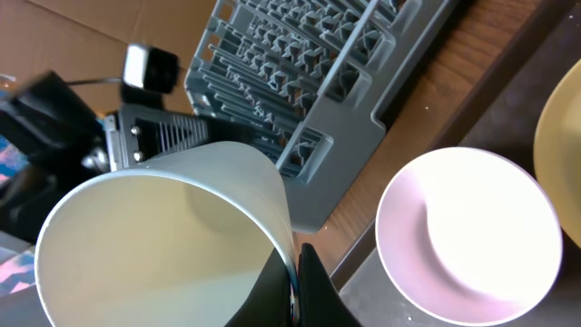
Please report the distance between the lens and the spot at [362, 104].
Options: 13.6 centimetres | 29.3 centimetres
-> 29.3 centimetres
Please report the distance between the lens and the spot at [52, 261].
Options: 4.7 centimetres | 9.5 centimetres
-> 9.5 centimetres
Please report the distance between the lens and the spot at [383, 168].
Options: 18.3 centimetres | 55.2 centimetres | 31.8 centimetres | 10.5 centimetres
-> 31.8 centimetres
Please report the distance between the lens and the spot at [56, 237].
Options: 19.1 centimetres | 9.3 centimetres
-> 9.3 centimetres
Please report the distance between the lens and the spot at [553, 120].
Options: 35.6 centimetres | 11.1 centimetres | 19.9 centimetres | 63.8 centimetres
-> 19.9 centimetres
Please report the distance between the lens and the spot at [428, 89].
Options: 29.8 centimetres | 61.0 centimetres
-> 29.8 centimetres
